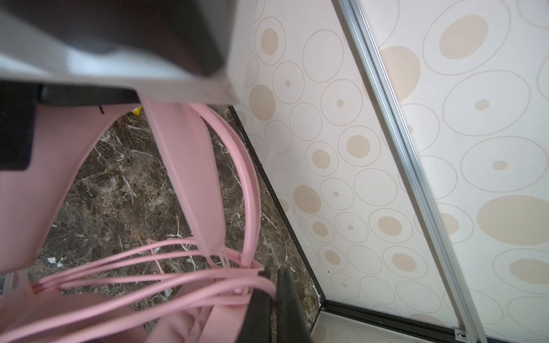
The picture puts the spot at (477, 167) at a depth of 374 mm.
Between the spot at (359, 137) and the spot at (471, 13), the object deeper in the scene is the spot at (359, 137).
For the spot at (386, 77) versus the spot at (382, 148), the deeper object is the spot at (382, 148).
